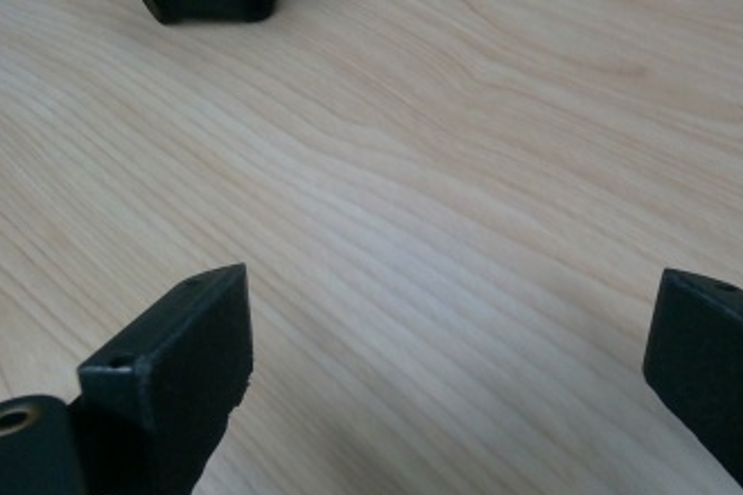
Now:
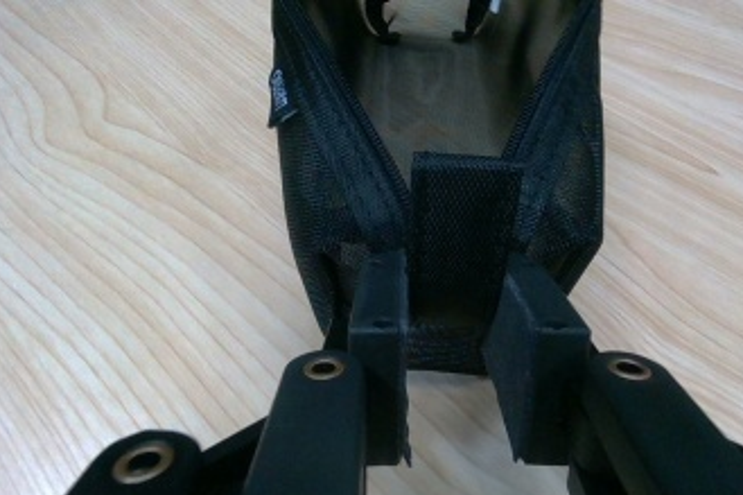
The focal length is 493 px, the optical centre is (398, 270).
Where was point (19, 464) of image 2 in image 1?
[0, 161]
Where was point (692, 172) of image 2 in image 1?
out of view
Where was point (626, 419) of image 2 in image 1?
on the gripper
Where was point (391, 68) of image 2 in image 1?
out of view
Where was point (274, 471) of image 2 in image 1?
on the gripper
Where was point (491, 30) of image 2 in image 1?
out of view
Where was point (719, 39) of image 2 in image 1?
out of view
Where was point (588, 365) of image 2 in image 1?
on the gripper
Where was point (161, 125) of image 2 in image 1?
out of view
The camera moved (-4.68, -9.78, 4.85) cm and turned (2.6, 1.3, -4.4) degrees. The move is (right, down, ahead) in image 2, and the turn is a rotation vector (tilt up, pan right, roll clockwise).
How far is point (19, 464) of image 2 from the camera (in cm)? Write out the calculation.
Same point in image 1: (0, 161)
Lens distortion: small
With the camera's turn undone = (0, 161) rotated by (-2.6, -1.3, 4.4) degrees = (-6, 152)
Disparity in y = 152 - 464 = -312 px
Pixels from centre = 152 - 270 = -118 px
Depth = (focal length * move down - pixels from centre * move ahead) / disparity = (493 * (-9.78) - (-118) * 4.85) / (-312) = (-4821.54 - (-572.3)) / (-312) = -4249.24 / (-312) = 13.6 cm
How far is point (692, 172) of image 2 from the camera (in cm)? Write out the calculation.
Same point in image 1: out of view, so can't triangulate
Depth by eye ≈ 20.9 cm
